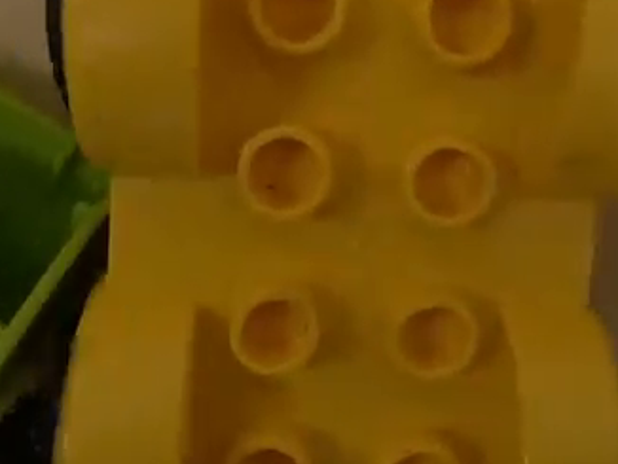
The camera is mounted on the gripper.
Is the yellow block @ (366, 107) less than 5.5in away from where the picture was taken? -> yes
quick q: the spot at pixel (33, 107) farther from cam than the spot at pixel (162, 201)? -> yes
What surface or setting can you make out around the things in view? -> Unclear; the close-up hides most of it
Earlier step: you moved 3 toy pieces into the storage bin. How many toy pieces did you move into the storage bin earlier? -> You asked about the earlier step, in which I moved 3 toy pieces into the storage bin.
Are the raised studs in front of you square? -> No, the raised studs are round, with hollow centres.
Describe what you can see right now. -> A dim close-up shows a yellow plastic toy piece with two columns of round hollow studs and rounded sides, with part of a bright green object at the left.
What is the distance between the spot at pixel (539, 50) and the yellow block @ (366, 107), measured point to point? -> around 0.6in
